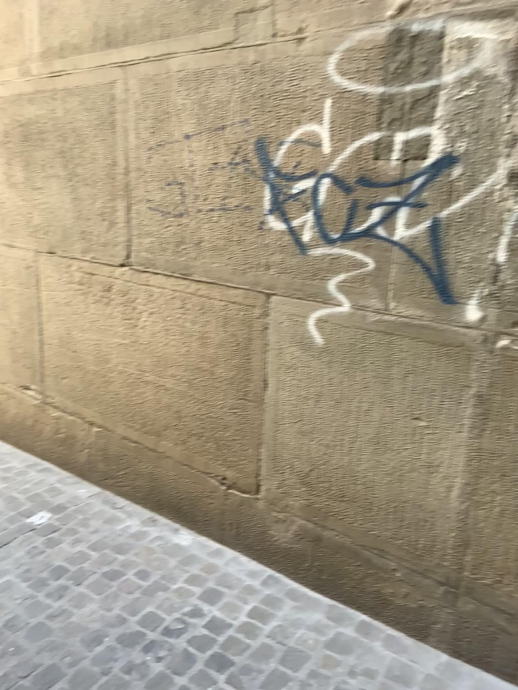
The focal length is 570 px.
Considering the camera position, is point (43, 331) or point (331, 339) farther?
point (43, 331)

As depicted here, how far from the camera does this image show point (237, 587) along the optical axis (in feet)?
7.73

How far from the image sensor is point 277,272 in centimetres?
220

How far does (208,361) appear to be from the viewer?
8.28 feet

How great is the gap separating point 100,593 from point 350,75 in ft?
7.13

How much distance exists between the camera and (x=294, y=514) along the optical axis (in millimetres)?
2357

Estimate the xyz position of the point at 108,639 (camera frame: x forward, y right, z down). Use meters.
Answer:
(2.11, -0.56, 1.09)

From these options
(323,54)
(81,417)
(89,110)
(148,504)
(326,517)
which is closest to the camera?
(323,54)

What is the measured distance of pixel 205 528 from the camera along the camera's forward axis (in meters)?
2.71

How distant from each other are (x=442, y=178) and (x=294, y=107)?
2.02ft

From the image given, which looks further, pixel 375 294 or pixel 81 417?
pixel 81 417

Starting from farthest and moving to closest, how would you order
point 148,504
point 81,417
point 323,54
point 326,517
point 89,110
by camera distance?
point 81,417
point 148,504
point 89,110
point 326,517
point 323,54

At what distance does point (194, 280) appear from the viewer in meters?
2.49

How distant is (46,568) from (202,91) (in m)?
2.13

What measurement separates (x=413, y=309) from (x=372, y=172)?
469mm

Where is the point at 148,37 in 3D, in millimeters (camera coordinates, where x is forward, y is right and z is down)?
(2418, -470, -1286)

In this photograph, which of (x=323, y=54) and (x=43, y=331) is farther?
(x=43, y=331)

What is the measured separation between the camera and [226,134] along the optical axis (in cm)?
224

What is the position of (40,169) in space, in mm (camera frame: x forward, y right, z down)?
(3076, -1176, -928)

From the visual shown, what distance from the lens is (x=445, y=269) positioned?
178 cm

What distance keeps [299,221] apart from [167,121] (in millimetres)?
804

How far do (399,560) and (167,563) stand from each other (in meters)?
1.03

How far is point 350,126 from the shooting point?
1898 mm
